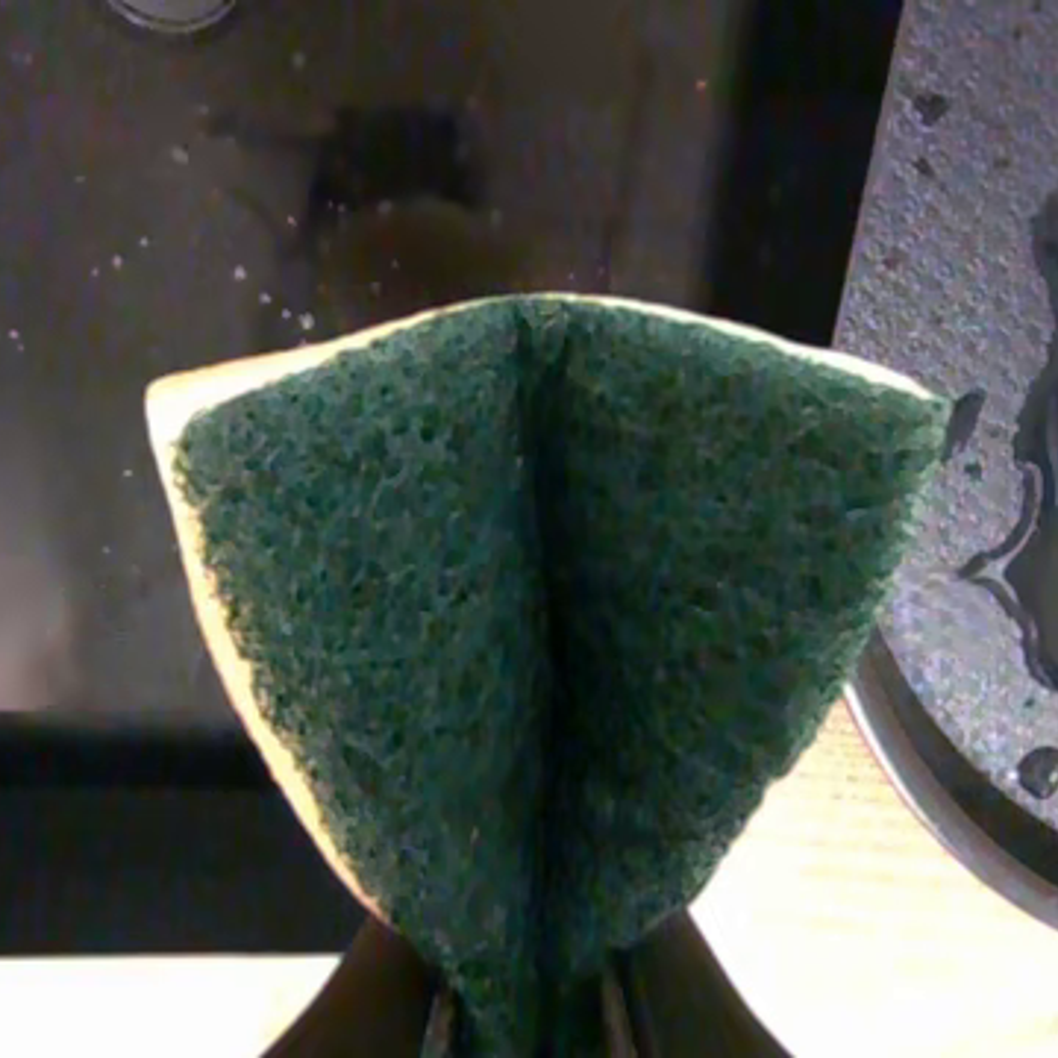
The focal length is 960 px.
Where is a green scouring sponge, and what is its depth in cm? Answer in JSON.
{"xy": [539, 504], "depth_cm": 8.1}
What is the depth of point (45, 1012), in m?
0.214
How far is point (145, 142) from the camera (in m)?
0.155
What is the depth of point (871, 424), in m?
0.067
